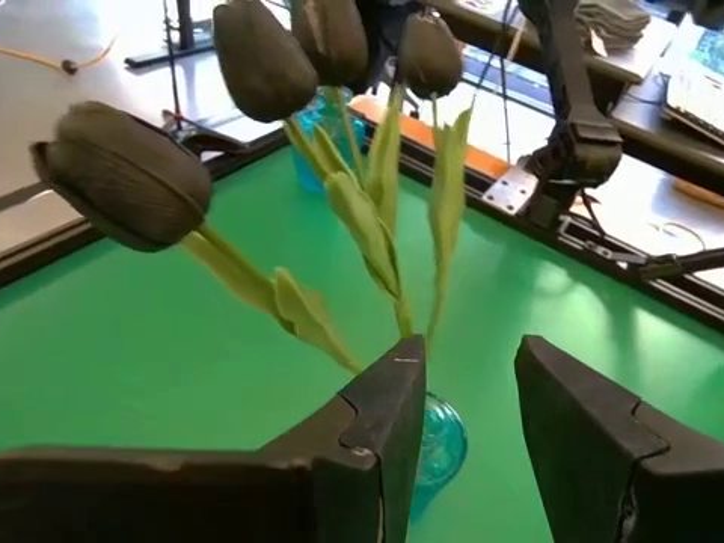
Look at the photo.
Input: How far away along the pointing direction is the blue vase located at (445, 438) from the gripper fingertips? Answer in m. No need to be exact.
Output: 0.17 m ahead.
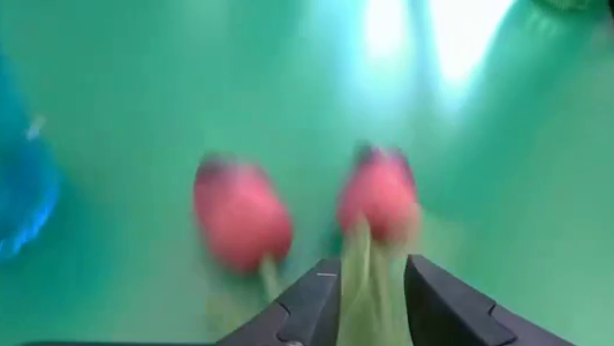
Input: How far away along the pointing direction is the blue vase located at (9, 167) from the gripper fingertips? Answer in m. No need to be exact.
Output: 0.02 m ahead.
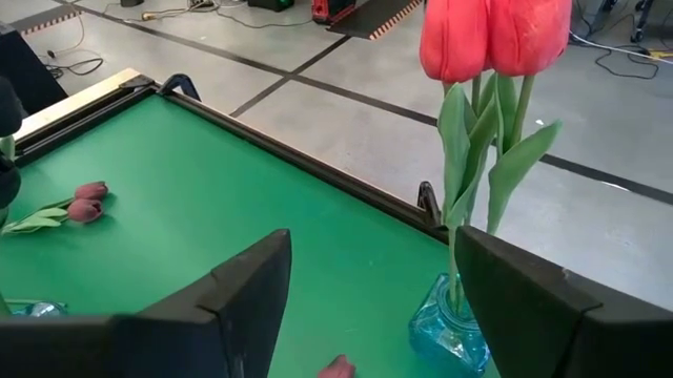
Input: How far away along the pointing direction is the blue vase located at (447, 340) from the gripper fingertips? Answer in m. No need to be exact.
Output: 0.12 m ahead.
